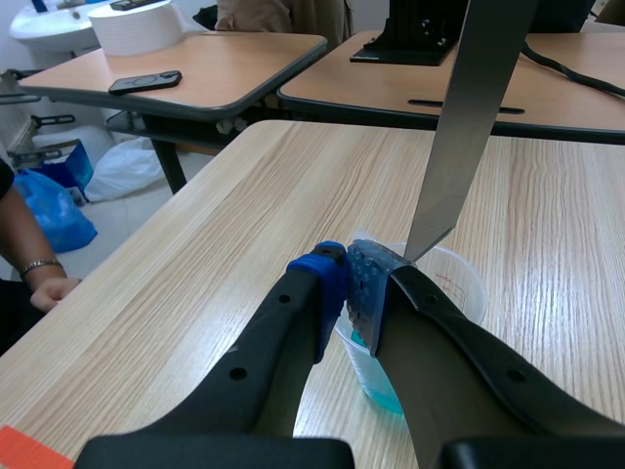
Query: Out of the spot at pixel [151, 234] and the spot at pixel [139, 53], which is closer in?
Result: The spot at pixel [151, 234]
Query: What depth does the camera see the spot at pixel [155, 131] at? Round it. Write numbers in words.
Result: One hundred nine centimetres
Query: Which is closer: the spot at pixel [237, 45], the spot at pixel [478, 336]?
Result: The spot at pixel [478, 336]
Query: From this vantage point, how far off is the spot at pixel [135, 209]? Round it. Write numbers in words.
Result: Two hundred two centimetres
